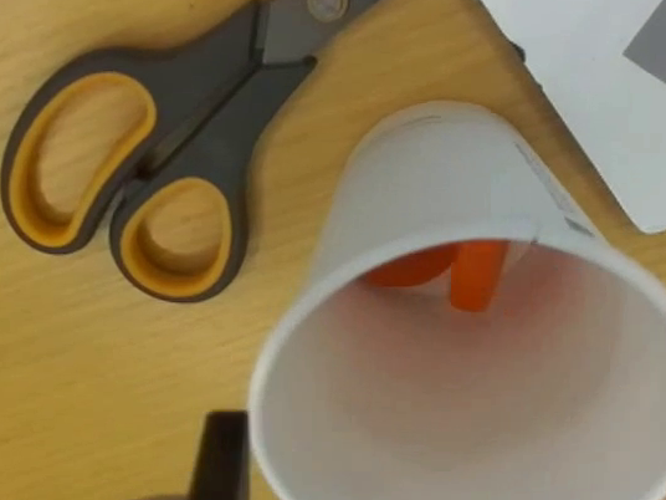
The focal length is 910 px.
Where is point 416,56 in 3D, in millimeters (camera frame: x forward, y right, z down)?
(258, 23, -53)

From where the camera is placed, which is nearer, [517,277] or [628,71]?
[628,71]

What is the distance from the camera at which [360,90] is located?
262mm

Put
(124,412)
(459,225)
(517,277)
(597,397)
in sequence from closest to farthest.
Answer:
(459,225) → (597,397) → (517,277) → (124,412)

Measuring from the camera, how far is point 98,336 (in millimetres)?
306

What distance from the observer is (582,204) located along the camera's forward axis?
10.89 inches

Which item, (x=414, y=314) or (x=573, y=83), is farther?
(x=414, y=314)

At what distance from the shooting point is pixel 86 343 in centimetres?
30.7

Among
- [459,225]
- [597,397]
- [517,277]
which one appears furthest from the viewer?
[517,277]

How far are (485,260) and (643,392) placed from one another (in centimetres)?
7.3

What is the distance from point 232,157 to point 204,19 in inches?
1.50

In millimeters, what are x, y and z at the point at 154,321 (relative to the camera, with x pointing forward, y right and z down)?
(302, -60, 24)

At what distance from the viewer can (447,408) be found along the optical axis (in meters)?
0.239

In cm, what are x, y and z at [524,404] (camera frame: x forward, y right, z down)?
(23.1, 4.9, 3.9)

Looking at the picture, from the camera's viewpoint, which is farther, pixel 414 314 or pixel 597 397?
pixel 414 314

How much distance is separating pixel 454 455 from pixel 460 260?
0.214 ft

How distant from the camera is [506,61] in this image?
0.844 ft

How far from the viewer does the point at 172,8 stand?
0.832 feet

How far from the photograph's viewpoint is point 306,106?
26.4 centimetres

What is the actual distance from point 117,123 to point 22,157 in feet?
0.096

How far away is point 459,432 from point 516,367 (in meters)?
0.026

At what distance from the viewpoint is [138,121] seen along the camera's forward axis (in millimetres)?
268
